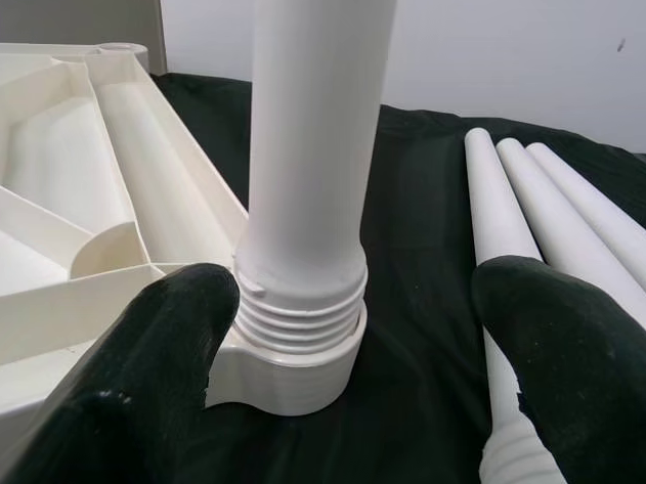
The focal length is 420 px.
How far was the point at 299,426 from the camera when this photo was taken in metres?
0.139

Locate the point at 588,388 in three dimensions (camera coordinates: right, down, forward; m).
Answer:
(0.042, 0.023, 0.065)

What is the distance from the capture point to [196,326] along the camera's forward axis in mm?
76

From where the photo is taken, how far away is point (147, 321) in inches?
2.64

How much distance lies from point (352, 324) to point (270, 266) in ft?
0.116

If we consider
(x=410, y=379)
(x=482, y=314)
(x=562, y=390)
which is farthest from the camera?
(x=410, y=379)

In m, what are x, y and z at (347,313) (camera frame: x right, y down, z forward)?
(0.007, 0.022, 0.127)

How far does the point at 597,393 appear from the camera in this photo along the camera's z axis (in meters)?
0.063

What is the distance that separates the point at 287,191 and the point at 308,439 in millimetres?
84

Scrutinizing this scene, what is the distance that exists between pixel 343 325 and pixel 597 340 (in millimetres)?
75

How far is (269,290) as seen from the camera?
0.118 m

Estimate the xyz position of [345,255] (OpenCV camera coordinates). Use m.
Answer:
(0.007, 0.004, 0.122)

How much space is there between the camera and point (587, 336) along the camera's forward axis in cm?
6.6

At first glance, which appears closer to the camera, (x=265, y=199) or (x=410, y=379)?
(x=265, y=199)

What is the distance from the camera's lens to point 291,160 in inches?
3.93

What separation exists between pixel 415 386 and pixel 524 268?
8.2 cm

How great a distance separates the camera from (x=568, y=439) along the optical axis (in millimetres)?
69

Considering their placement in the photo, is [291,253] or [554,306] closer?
[554,306]

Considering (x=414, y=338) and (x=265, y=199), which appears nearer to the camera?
(x=265, y=199)

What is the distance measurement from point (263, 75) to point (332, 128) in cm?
2.0

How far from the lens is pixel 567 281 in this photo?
0.252 ft

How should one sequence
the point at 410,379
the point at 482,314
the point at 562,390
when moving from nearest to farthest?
the point at 562,390 → the point at 482,314 → the point at 410,379
